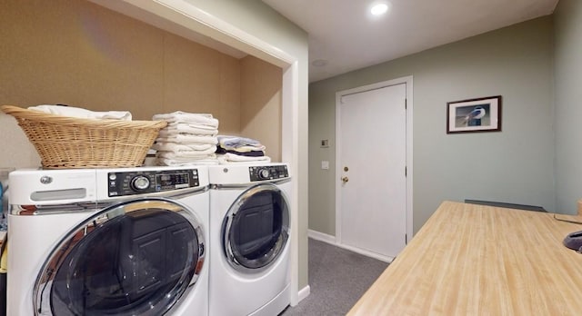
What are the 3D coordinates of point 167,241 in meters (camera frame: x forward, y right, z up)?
(1.01, -0.56, -0.38)

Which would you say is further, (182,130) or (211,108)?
(211,108)

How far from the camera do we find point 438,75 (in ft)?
7.27

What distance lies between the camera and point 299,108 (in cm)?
184

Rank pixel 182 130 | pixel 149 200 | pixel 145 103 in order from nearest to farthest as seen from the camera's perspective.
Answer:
pixel 149 200 < pixel 182 130 < pixel 145 103

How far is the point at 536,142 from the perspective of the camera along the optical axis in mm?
1789

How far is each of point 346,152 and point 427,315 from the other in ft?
8.22

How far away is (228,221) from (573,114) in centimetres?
216

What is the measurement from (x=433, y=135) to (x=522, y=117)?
0.64 metres

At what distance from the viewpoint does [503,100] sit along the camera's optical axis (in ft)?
6.26

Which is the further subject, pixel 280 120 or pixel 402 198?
pixel 402 198

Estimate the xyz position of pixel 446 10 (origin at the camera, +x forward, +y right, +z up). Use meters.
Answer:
(1.65, 1.15, 1.10)

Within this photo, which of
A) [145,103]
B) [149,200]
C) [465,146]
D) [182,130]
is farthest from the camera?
[465,146]

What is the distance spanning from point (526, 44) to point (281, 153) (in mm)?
2193

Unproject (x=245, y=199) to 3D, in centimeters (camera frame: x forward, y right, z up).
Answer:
(128, -26, -24)

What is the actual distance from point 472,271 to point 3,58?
232cm

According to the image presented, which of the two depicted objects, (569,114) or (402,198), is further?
(402,198)

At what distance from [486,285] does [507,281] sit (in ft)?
0.27

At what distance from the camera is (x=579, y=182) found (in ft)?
4.21

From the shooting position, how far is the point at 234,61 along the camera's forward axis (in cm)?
226

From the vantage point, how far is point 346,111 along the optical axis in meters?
2.91

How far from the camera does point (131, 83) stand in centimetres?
163

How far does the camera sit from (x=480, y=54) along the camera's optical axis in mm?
2002
